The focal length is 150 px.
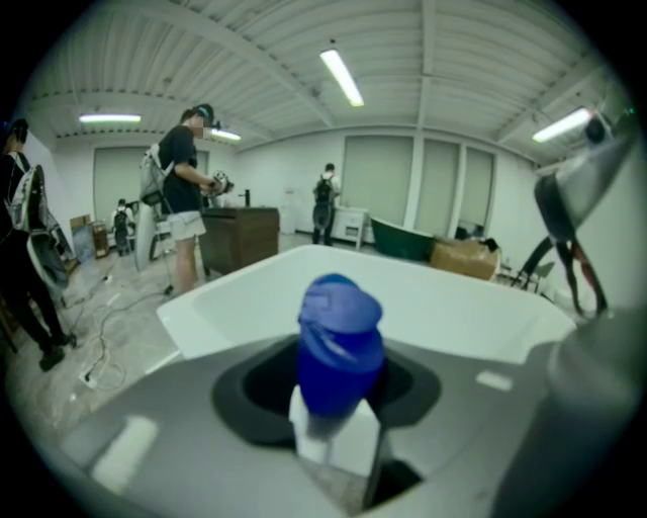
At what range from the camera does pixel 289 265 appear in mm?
618

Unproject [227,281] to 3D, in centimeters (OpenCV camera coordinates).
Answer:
(-27.7, 6.6, 39.3)

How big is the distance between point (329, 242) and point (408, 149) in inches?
103.47

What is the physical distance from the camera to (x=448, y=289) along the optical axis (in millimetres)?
527

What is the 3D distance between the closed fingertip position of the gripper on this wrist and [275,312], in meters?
0.450

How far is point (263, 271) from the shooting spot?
498 millimetres

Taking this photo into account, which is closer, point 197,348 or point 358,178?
point 197,348

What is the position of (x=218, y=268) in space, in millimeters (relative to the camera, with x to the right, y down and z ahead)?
(-983, 91, 1254)

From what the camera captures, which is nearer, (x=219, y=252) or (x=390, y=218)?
(x=219, y=252)

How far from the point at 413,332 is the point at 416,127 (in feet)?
12.478

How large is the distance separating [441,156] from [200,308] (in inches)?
155.72

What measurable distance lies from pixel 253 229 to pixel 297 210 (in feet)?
9.792

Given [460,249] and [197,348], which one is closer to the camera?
[197,348]

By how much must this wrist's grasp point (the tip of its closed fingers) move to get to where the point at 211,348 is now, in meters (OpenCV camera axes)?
(-0.193, 0.094, 0.086)

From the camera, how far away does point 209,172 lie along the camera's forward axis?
12.172 ft

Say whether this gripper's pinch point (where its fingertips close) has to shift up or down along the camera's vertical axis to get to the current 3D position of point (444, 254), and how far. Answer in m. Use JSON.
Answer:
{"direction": "up", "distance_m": 0.111}

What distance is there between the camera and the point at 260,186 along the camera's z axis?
4216mm

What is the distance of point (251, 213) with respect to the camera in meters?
1.080

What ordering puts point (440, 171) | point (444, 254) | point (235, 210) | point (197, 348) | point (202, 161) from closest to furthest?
point (197, 348)
point (235, 210)
point (444, 254)
point (440, 171)
point (202, 161)

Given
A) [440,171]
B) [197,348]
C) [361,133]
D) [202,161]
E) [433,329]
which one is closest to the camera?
[197,348]

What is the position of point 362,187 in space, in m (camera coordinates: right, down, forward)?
(0.850, -1.595, 3.170)

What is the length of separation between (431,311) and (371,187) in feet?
10.413

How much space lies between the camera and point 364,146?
2886 millimetres

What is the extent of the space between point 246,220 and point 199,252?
1756mm

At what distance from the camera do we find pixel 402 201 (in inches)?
114.37

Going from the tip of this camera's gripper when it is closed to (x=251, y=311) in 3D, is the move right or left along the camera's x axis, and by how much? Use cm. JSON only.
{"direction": "left", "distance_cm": 22.8}

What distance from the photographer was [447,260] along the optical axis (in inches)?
62.85
